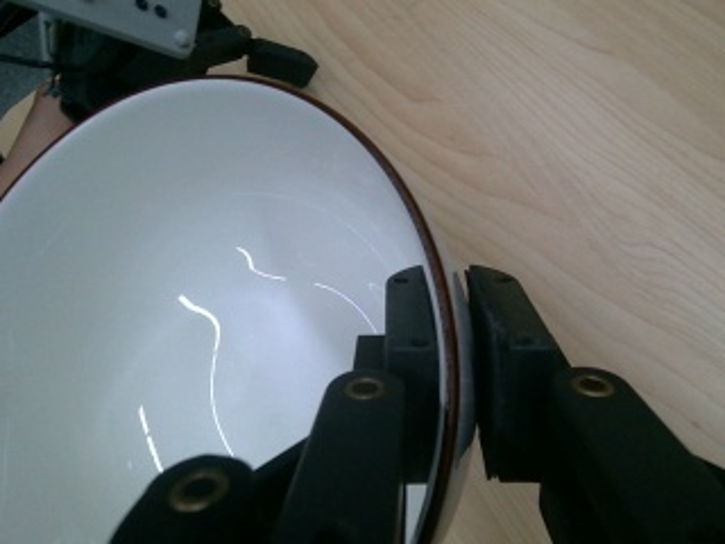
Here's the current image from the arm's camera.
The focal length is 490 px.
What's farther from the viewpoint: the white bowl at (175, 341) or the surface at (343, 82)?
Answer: the surface at (343, 82)
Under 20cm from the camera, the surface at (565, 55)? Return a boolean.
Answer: false
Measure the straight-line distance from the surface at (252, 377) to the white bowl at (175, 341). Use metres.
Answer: 0.03m
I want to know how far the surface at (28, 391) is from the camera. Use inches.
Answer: 7in
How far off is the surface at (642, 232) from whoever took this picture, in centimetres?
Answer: 26cm
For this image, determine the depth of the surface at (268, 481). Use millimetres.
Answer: 64mm
